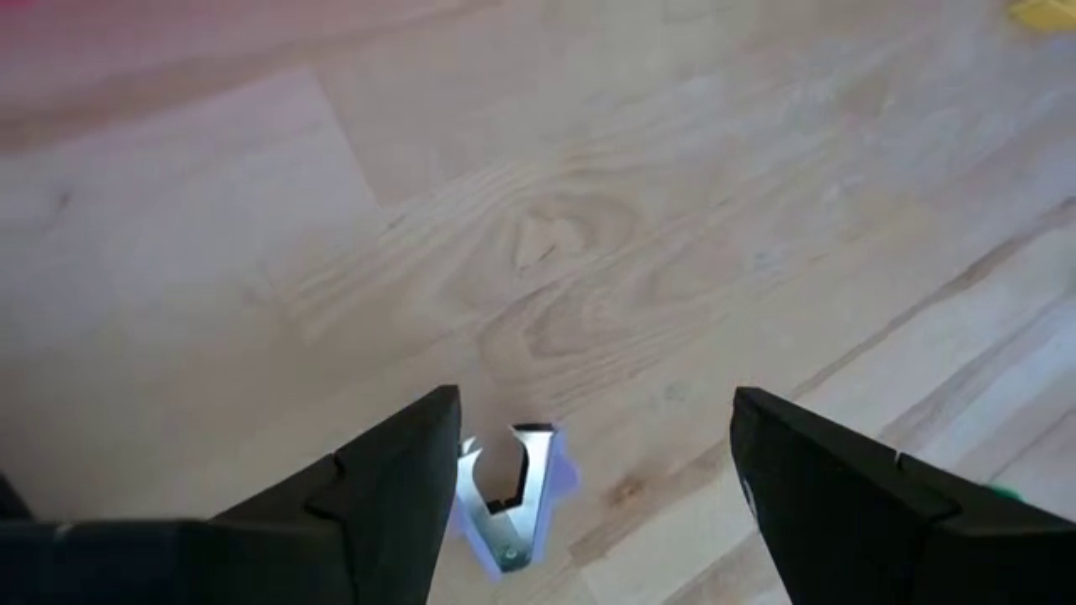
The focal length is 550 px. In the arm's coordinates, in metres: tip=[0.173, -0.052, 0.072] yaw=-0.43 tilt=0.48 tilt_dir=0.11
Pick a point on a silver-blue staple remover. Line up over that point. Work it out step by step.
Silver-blue staple remover: pixel (511, 531)
Spot straight below the gripper: (471, 339)
Gap right in the picture ≈ 0.008 m
Gap up in the picture ≈ -0.065 m
Picture right, in the arm's axes = (cos(yaw), sin(yaw)) = (cos(-0.43), sin(-0.43)) = (0.909, -0.417)
Picture up, in the arm's axes = (-sin(yaw), cos(yaw)) = (0.417, 0.909)
Move = gap right * picture right + gap up * picture up = 0.008 * (0.909, -0.417) + (-0.065) * (0.417, 0.909) = (-0.020, -0.062) m
Goal = tip + move = (0.173, -0.052) + (-0.020, -0.062) = (0.153, -0.114) m
Length of the move = sqrt((-0.020)^2 + (-0.062)^2) = 0.065 m
Lined up before moving (within 0.02 m)? 0.065 >= 0.02, so no
